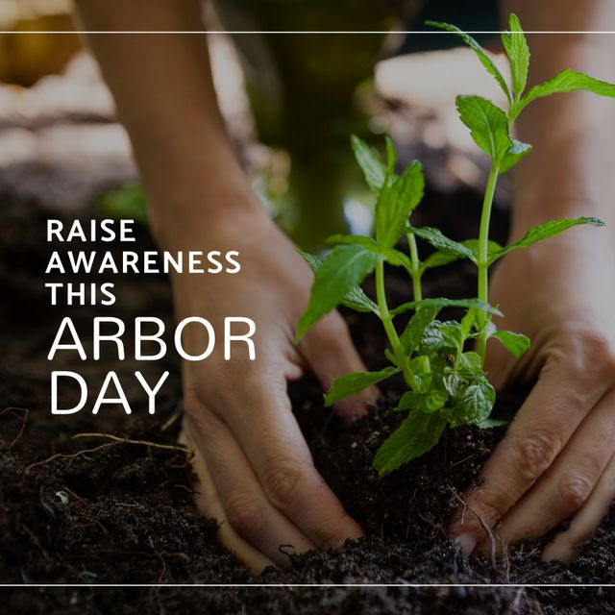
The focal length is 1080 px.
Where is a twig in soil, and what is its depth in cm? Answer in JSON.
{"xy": [107, 445], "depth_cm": 53.4}
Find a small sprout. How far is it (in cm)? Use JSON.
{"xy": [430, 337], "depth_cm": 46.2}
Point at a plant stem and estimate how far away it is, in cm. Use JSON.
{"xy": [484, 258], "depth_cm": 46.4}
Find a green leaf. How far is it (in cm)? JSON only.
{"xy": [544, 233], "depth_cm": 45.9}
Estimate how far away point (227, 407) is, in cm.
54.6
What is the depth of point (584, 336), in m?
0.523
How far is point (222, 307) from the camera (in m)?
0.584
